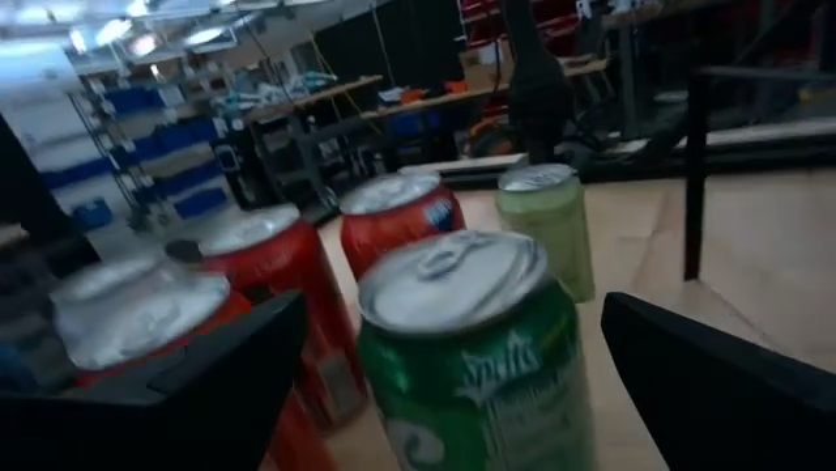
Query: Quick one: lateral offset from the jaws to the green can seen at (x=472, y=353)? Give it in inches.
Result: 0.1 in to the right
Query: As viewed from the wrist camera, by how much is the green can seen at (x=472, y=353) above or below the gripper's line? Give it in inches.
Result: 0.2 in down
